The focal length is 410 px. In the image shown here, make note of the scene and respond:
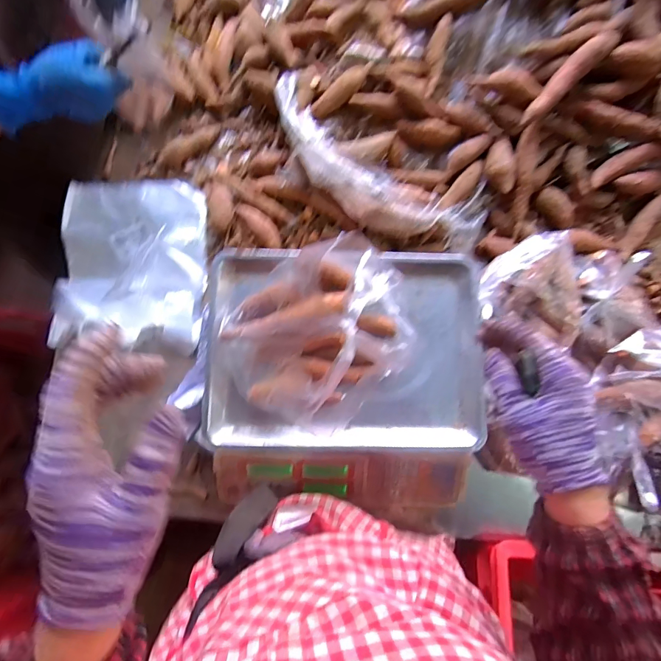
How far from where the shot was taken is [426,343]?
52.4 cm

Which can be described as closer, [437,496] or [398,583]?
[398,583]

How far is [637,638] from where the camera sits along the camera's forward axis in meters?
0.295

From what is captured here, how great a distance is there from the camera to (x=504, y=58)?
2.035 feet

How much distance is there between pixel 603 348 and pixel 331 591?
0.470 meters

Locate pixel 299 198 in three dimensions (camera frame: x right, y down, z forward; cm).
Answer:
(-4.7, -20.2, 63.2)

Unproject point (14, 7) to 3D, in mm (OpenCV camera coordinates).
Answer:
(-363, -371, 476)

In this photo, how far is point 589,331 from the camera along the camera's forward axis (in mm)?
570

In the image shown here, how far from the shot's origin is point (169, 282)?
0.617 metres

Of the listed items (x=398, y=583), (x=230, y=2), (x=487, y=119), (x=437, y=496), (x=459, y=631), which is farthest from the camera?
(x=230, y=2)

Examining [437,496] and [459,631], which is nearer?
[459,631]

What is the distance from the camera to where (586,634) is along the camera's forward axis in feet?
0.997

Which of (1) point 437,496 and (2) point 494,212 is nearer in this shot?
(1) point 437,496

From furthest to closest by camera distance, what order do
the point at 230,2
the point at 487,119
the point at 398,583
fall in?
the point at 230,2, the point at 487,119, the point at 398,583

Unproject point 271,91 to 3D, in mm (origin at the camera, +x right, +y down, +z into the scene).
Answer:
(-92, -372, 645)

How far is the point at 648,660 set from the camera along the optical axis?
297mm

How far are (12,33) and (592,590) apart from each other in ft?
2.571

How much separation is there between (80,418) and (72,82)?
0.447 meters

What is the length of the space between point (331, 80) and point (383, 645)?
0.685 meters

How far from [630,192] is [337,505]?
623 mm

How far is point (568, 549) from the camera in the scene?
0.978ft

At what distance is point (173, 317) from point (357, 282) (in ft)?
1.078

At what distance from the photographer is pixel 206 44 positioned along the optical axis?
0.685 metres
